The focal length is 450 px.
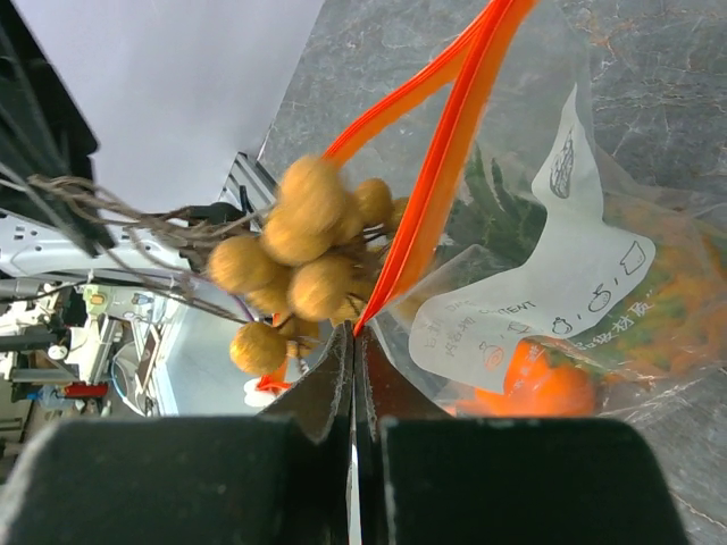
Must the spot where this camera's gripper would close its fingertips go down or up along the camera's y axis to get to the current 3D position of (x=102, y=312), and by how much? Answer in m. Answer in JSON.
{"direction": "down", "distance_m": 0.057}

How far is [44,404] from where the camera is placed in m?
3.967

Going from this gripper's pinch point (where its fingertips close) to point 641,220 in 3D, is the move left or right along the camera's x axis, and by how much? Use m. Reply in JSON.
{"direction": "right", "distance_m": 0.183}

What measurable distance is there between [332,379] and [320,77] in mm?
634

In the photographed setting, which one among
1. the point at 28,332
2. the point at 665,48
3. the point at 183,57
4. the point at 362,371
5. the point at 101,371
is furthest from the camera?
the point at 101,371

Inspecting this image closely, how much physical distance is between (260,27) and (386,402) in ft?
2.581

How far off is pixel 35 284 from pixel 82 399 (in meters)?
4.149

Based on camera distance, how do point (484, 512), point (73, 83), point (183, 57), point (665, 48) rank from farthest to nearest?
point (183, 57) > point (73, 83) > point (665, 48) > point (484, 512)

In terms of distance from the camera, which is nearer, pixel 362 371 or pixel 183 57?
pixel 362 371

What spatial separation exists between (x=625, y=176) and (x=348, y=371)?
0.298m

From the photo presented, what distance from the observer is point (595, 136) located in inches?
13.12

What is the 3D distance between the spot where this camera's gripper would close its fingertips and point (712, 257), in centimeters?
23.6

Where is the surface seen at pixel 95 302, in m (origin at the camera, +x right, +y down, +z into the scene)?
(-0.511, 0.055, 0.849)

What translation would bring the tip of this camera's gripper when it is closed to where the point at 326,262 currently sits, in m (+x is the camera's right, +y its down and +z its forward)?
(-0.011, -0.025, 0.013)

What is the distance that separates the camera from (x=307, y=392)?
9.0 cm

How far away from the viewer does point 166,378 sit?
0.921 metres

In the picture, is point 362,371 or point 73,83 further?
point 73,83

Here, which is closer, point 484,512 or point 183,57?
point 484,512

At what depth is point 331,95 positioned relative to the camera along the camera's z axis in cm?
62.0

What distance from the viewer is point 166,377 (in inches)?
36.25

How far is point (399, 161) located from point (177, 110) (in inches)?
17.71

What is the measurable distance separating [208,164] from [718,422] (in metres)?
0.798

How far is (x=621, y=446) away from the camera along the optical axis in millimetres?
32

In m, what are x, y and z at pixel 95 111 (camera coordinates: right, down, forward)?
(-0.409, -0.250, 0.677)

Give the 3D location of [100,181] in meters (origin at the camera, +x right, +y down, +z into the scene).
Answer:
(-0.438, -0.156, 0.739)

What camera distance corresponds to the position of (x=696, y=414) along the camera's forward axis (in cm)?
26.2

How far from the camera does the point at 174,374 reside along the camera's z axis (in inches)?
35.55
